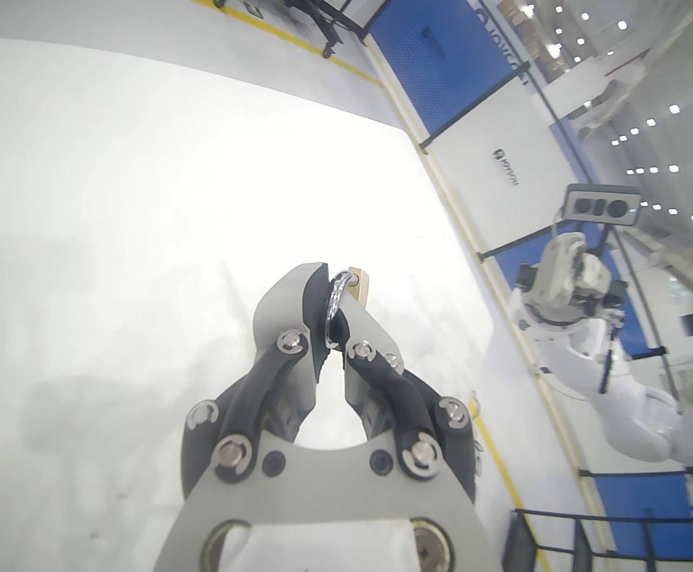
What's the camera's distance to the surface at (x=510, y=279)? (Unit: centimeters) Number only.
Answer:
279.7
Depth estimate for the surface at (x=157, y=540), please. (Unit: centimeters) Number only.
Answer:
14.6
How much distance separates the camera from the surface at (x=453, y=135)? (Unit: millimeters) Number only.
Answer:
2618
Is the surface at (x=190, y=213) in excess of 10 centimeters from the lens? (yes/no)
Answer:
Yes.
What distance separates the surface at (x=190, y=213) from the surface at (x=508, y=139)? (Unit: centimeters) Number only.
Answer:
303.0
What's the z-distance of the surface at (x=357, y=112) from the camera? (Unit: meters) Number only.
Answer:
2.122
